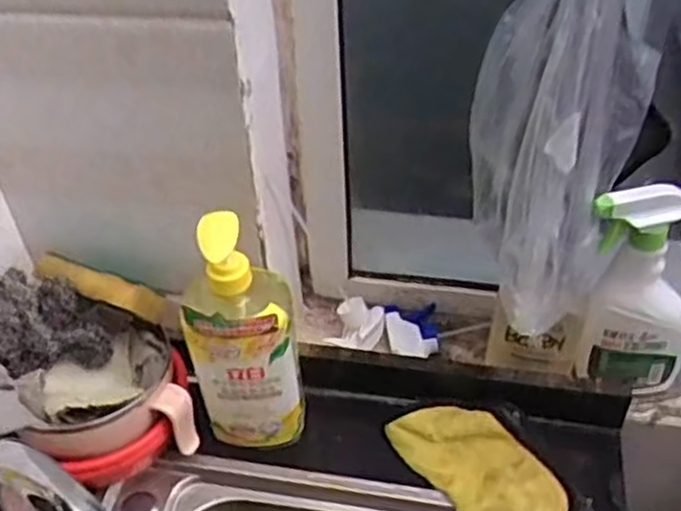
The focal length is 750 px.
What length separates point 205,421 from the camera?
2.439ft

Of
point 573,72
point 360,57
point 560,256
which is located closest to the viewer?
point 573,72

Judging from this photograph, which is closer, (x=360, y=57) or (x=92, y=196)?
(x=92, y=196)

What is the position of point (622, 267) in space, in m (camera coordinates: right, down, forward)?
(0.253, 0.011, 0.681)

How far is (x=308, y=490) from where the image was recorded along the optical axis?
2.327 feet

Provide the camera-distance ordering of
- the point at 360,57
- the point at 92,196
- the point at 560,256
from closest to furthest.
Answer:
the point at 560,256, the point at 92,196, the point at 360,57

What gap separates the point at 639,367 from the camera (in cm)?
74.9

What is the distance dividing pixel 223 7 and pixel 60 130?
20.7 cm

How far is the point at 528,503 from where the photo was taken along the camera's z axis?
0.680 meters

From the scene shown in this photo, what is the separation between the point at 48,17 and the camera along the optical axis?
57.0 centimetres

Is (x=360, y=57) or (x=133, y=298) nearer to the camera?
(x=133, y=298)

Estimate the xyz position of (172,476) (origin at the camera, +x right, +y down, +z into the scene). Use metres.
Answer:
(-0.164, 0.216, 0.727)

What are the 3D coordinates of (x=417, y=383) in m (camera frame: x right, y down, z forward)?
(0.080, 0.133, 0.777)

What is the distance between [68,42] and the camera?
0.584 meters

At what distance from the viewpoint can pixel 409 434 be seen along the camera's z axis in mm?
732

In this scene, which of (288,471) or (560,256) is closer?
(560,256)

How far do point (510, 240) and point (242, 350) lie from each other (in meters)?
0.245

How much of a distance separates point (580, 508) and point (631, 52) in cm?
39.2

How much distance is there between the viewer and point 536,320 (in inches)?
25.85

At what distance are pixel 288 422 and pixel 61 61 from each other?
0.378m

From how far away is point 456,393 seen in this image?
2.515 ft

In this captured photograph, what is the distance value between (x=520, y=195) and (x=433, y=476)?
0.278 meters

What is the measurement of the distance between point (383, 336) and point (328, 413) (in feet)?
0.358
